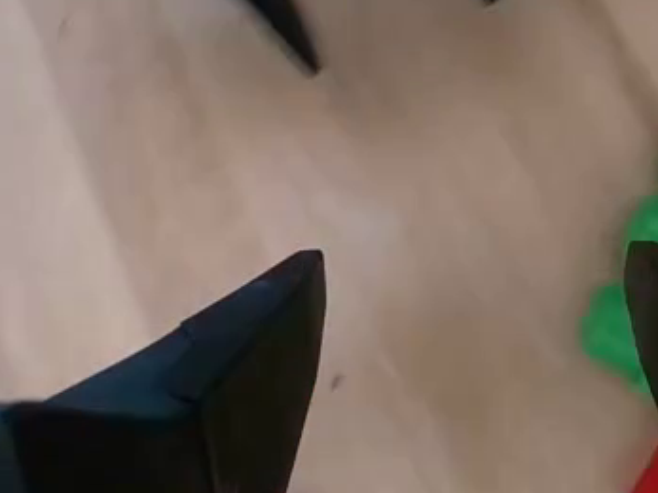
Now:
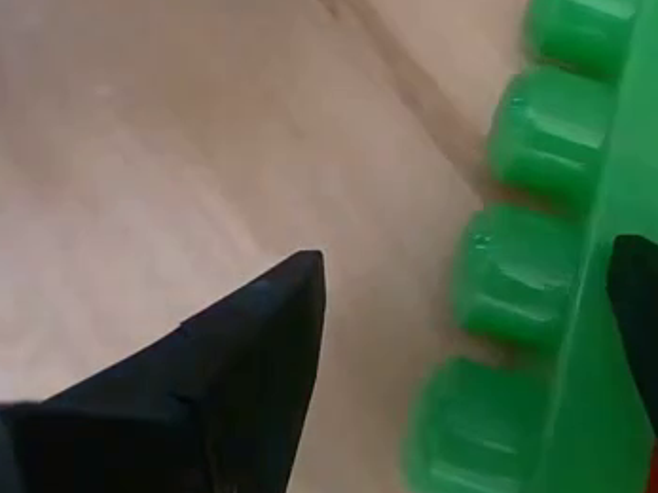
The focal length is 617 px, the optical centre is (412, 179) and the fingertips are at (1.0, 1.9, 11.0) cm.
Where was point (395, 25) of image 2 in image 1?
[627, 34]
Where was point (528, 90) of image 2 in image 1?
out of view
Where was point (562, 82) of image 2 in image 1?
out of view
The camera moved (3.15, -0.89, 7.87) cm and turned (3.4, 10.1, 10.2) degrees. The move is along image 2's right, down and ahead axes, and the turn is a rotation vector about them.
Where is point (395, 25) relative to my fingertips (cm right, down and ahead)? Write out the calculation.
In image 1: (627, 34)
Lens distortion: small
Corrected for the turn = (627, 34) rotated by (-3.4, -10.1, -10.2) degrees = (486, 53)
Disparity in x = 486 - 395 = 91 px
Pixels from centre = 486 - 412 = 74 px
Depth = (focal length * move right - pixels from centre * move ahead) / disparity = (617 * 3.15 - 74 * 7.87) / 91 = (1943.55 - 582.38) / 91 = 1361.17 / 91 = 15.0 cm
Right of the camera = (x - centre x) * depth / focal length = (395 - 412) * 15.0 / 617 = -0.4 cm
Down from the camera = (y - centre y) * depth / focal length = (25 - 179) * 15.0 / 617 = -3.7 cm
Offset = (right, down, depth) - fingertips = (-0.4, -3.7, 15.0) - (1.0, 1.9, 11.0) = (-1.4, -5.6, 4.0) cm
Between the fingers? no
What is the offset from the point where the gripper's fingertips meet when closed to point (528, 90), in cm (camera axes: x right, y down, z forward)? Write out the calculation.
In image 1: out of view, so can't triangulate
Depth by eye ≈ 11.5 cm
Right of the camera = (x - centre x) * depth / focal length = (528 - 412) * 11.5 / 617 = 2.2 cm
Down from the camera = (y - centre y) * depth / focal length = (90 - 179) * 11.5 / 617 = -1.7 cm
Offset = (right, down, depth) - fingertips = (2.2, -1.7, 11.5) - (1.0, 1.9, 11.0) = (1.2, -3.6, 0.5) cm
Between the fingers? no
